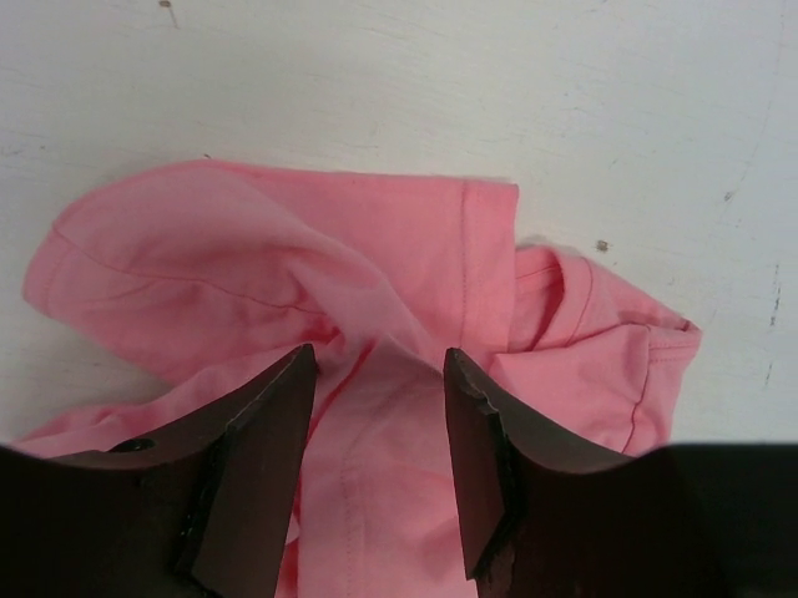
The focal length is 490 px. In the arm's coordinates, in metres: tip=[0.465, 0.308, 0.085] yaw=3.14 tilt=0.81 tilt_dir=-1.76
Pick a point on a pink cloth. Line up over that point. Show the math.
Pink cloth: at (197, 268)
Going straight down, the gripper lands at: (365, 342)
Error right in the picture ≈ -0.059 m
Error up in the picture ≈ 0.027 m
Picture right, in the arm's axes = (cos(yaw), sin(yaw)) = (cos(3.14), sin(3.14)) = (-1.000, 0.002)
Picture up, in the arm's axes = (-sin(yaw), cos(yaw)) = (-0.002, -1.000)
Move = error right × picture right + error up × picture up = -0.059 × (-1.000, 0.002) + 0.027 × (-0.002, -1.000) = (0.059, -0.027) m
New position = tip + move = (0.465, 0.308) + (0.059, -0.027) = (0.524, 0.281) m
Length of the move = √(0.059² + (-0.027)²) = 0.065 m
Lined up before the move (within 0.02 m)? 0.065 ≥ 0.02, so no
